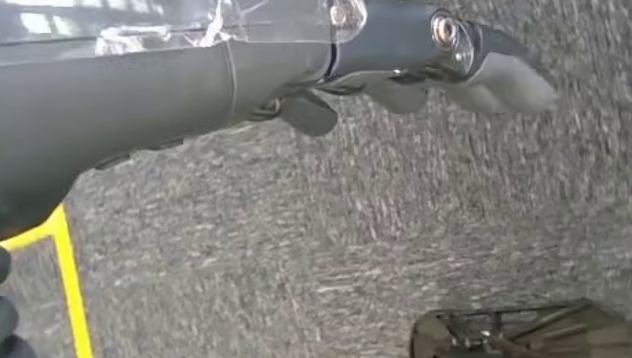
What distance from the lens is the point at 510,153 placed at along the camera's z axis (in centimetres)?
53.1

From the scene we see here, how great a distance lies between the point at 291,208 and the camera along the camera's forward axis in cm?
66.2

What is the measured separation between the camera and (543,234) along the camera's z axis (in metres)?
0.515

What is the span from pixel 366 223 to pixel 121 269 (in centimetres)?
36.5

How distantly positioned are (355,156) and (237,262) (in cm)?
19.7

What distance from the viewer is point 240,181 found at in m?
0.701

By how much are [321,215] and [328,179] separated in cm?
3.9

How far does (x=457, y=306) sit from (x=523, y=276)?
0.243 feet

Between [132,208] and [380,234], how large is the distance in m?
0.349

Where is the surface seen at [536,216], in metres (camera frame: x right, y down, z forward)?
(0.201, 0.034, 0.518)

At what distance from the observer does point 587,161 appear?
19.46 inches

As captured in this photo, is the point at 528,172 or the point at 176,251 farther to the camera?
the point at 176,251

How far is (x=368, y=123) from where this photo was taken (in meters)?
0.610

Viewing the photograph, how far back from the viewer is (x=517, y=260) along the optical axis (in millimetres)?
528

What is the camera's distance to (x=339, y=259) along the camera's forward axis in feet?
2.078

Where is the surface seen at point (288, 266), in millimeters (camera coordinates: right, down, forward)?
(-28, 97, 666)

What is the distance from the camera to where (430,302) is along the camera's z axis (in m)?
0.575

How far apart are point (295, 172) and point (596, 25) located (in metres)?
0.337

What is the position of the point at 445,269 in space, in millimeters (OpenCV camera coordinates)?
(127, 88, 566)

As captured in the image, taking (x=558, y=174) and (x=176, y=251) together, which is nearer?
(x=558, y=174)
